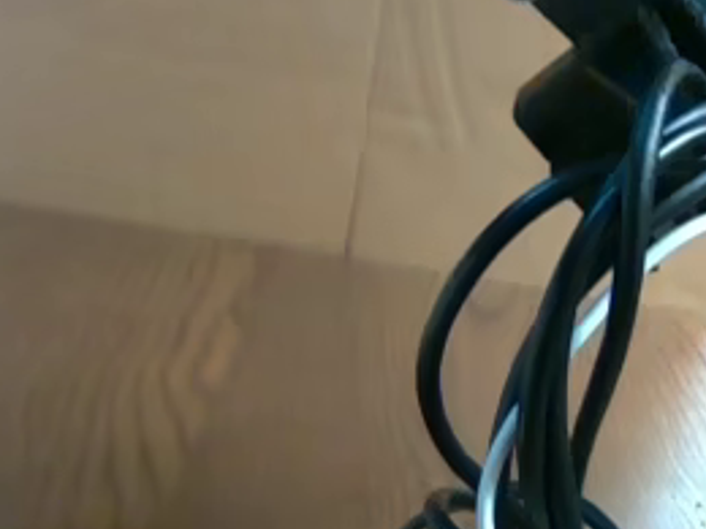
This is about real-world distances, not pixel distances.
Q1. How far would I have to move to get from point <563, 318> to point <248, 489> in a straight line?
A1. 47.4 cm.

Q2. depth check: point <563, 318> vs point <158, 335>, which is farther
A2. Point <158, 335>.

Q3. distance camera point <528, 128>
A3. 22.3 cm.

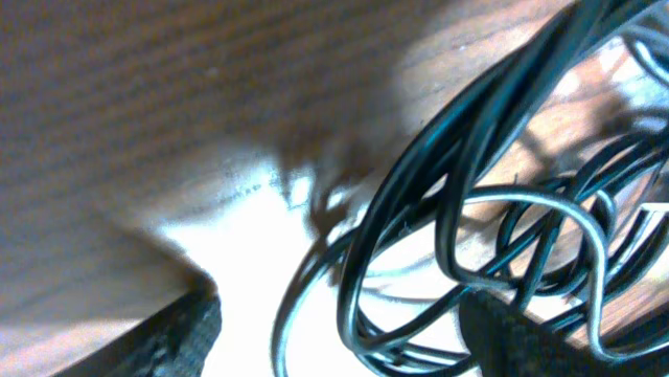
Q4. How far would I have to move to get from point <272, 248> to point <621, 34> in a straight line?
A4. 11.6 cm.

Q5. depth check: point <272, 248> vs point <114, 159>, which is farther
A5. Point <272, 248>.

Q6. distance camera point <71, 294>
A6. 8.1 cm.

